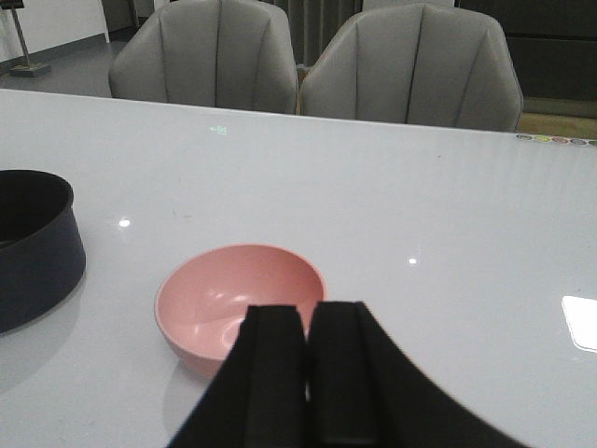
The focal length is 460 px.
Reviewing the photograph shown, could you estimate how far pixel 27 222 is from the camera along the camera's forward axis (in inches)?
20.54

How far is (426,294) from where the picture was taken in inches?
17.92

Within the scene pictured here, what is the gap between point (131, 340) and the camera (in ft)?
1.320

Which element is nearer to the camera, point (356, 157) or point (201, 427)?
point (201, 427)

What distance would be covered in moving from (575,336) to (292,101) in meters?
0.796

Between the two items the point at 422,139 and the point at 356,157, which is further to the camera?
the point at 422,139

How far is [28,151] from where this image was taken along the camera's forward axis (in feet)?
2.460

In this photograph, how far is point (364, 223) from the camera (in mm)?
565

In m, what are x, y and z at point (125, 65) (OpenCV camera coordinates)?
(-0.419, -0.363, 1.139)

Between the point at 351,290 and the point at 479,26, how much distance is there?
806 mm

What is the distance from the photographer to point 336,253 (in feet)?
1.681

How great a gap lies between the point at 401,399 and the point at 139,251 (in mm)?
477

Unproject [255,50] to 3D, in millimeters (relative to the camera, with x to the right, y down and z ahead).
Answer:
(-100, -398, 1130)

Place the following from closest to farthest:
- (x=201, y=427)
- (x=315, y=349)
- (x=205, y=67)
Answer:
(x=201, y=427), (x=315, y=349), (x=205, y=67)

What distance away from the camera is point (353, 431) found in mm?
78

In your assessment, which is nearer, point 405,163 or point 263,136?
point 405,163

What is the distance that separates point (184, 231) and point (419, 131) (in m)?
0.471

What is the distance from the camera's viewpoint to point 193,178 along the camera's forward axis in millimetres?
668

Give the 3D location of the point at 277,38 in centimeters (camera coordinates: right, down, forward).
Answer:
(-4.4, -41.5, 109.8)

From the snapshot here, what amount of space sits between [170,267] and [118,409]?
0.170 meters

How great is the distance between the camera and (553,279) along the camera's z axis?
475 millimetres

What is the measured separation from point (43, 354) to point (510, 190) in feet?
1.905

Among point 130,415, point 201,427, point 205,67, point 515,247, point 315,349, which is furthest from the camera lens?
point 205,67
